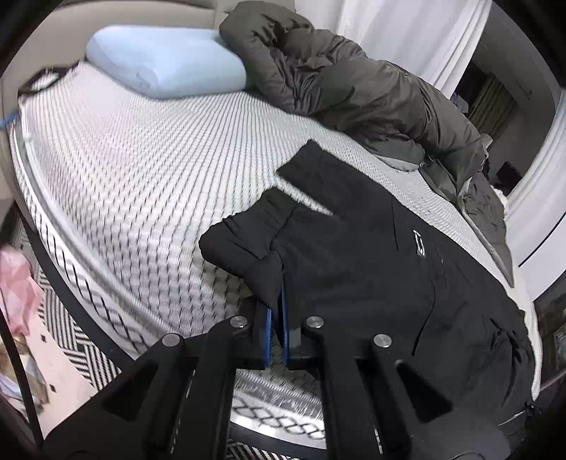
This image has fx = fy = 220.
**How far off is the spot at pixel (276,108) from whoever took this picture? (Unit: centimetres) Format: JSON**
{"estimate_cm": 57.7}

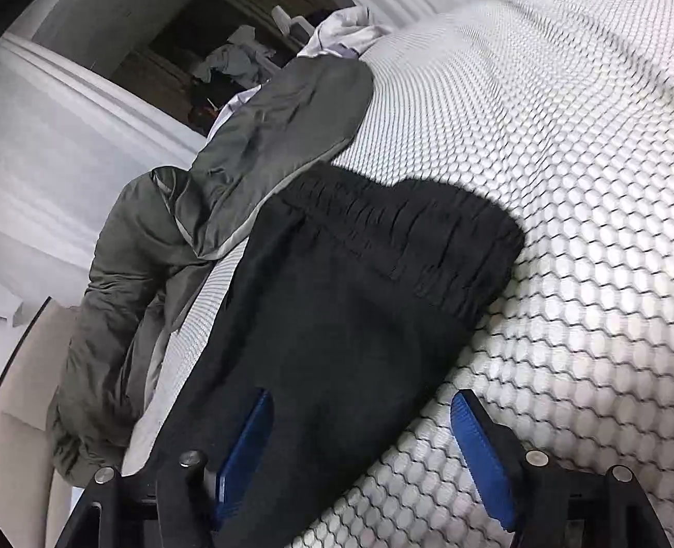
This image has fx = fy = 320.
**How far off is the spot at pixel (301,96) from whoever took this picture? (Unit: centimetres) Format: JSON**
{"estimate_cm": 70.2}

